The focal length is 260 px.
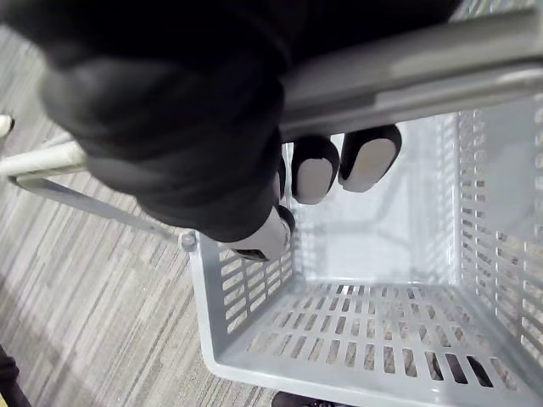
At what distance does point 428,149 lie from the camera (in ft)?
1.061

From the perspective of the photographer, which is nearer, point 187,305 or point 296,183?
point 296,183

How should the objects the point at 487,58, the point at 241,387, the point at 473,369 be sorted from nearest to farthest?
the point at 487,58
the point at 473,369
the point at 241,387

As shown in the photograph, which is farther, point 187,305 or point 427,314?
point 187,305

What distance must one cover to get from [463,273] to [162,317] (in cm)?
69.5

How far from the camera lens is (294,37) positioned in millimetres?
56

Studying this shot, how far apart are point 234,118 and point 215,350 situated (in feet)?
0.843

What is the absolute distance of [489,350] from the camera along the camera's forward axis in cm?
21.4

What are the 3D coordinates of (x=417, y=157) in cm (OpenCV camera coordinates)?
(19.5, -7.3, 32.8)

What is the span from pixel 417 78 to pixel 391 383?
220mm

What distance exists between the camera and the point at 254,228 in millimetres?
90

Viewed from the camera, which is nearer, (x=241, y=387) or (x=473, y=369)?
(x=473, y=369)

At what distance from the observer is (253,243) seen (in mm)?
101

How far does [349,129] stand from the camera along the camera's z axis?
0.085 meters

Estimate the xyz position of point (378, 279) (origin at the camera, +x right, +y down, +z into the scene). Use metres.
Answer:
(0.156, 0.090, 0.354)

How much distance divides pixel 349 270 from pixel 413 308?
9.5 cm

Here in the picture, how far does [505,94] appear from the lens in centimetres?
6.4

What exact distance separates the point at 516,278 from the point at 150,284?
0.785 m

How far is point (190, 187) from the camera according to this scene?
0.060 m

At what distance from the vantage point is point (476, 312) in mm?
258

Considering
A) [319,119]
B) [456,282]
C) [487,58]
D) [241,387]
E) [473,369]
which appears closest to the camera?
[487,58]

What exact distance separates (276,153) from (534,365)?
266 millimetres

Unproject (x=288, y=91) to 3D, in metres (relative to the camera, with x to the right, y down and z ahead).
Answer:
(0.007, -0.034, 0.071)
